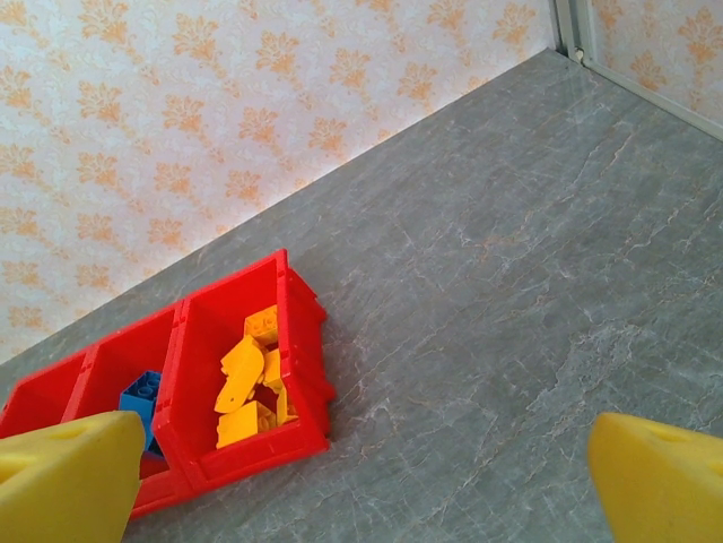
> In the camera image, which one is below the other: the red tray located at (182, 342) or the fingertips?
The fingertips.
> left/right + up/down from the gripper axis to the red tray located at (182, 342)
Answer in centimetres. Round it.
Left: 17 cm, then down: 16 cm.
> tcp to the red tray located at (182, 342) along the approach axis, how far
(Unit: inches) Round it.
10 in.
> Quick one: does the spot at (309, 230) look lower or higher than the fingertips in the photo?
Higher.
